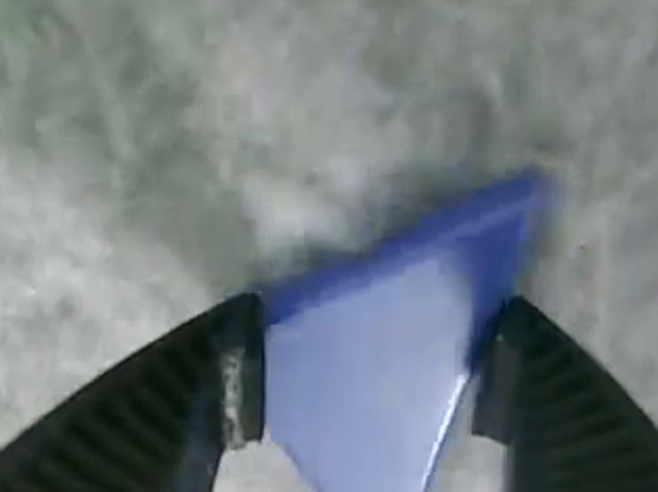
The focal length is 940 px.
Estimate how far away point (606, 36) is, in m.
0.109
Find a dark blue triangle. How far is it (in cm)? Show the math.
Location: (422, 279)
Edge pixels: (264, 291), (469, 377)
Apparent size = sqrt((469 - 264)^2 + (377 - 291)^2) = 222 px
True size ≈ 2.9 cm
Distance = focal length * true size / apparent size = 940 * 2.9 / 222 = 12.3 cm
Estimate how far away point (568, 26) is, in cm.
10.8
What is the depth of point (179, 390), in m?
0.106
